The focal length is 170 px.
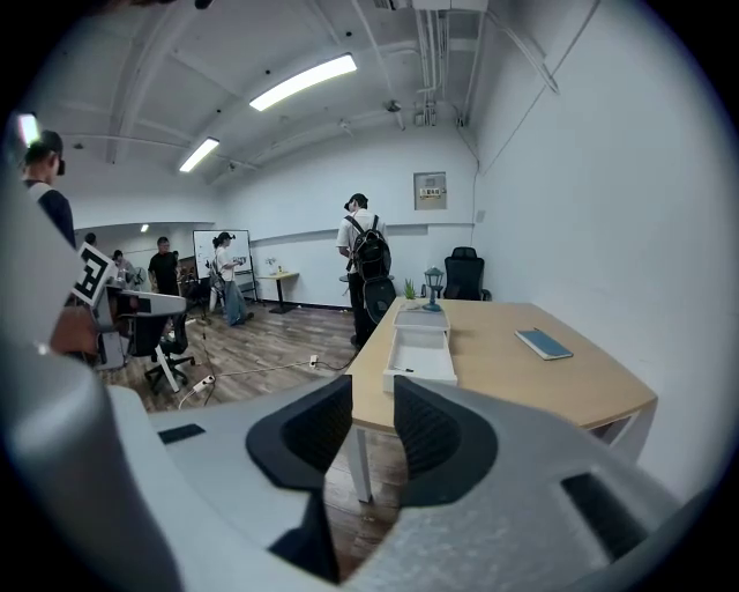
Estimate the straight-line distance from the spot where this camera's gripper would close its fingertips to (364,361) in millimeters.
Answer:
453

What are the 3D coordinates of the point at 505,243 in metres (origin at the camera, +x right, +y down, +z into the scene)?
(1.308, -0.453, 1.413)

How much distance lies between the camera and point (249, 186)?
121.78 inches

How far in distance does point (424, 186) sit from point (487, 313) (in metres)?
2.083

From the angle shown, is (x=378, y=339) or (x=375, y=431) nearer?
(x=375, y=431)

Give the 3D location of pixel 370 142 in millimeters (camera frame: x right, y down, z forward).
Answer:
(-7, -2304, 2246)

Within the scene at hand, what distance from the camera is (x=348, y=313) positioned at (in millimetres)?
3019

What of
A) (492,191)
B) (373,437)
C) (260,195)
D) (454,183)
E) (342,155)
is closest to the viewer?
(373,437)

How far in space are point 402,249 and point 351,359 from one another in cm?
171.4

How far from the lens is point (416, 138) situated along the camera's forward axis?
2041mm

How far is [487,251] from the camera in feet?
6.193

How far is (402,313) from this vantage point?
0.691 m

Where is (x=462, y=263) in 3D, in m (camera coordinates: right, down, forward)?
(1.185, -0.348, 2.076)

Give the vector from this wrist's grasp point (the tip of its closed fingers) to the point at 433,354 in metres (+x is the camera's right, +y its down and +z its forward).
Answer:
(0.210, 0.154, 0.416)

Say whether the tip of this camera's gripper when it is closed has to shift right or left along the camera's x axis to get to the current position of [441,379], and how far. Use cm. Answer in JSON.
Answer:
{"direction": "right", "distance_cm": 16.9}

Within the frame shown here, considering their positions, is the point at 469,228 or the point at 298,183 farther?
the point at 298,183

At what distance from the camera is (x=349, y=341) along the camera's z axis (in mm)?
2095

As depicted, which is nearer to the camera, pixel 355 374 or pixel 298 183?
pixel 355 374

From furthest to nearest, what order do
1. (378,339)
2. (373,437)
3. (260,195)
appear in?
(260,195)
(373,437)
(378,339)

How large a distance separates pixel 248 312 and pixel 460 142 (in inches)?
180.35

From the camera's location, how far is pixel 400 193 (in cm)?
232.1

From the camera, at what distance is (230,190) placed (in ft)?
10.888

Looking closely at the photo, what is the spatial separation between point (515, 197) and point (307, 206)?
2.969m

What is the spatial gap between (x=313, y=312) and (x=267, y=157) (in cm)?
323.1

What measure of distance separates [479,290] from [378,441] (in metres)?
2.033

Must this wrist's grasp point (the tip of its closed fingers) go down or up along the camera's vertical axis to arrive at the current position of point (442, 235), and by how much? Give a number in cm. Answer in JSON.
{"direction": "up", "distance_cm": 82.4}

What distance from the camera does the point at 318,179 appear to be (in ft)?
8.645
